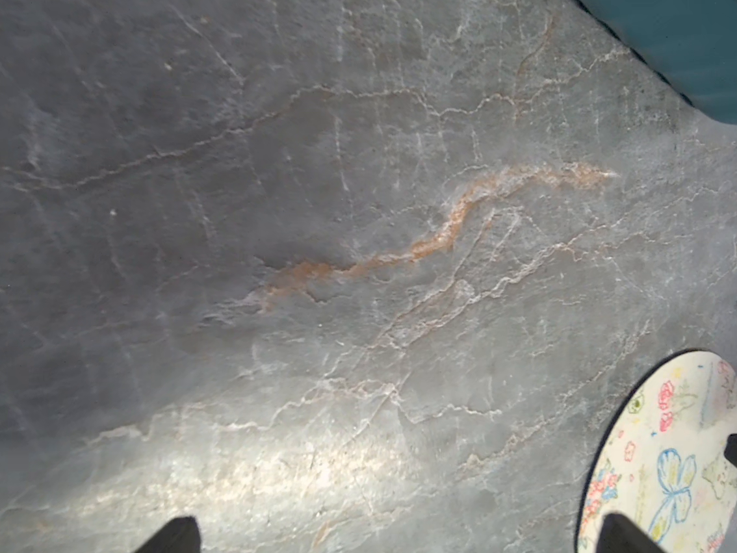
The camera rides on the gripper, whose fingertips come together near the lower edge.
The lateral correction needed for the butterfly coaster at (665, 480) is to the right.
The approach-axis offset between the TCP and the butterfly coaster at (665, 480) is 126mm.
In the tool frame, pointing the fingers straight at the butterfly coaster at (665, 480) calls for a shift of 171mm to the right and 125mm down.
